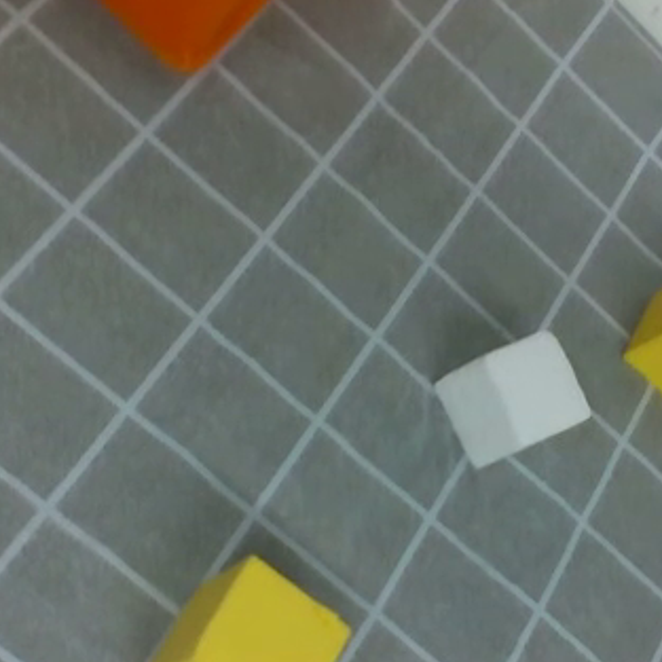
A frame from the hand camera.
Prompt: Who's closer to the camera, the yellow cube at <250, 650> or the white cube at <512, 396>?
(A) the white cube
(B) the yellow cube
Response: B

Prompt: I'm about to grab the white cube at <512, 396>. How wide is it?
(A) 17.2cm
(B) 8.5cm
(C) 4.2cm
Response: C

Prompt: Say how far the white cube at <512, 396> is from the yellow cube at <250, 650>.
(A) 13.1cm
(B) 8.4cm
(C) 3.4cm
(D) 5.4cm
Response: A

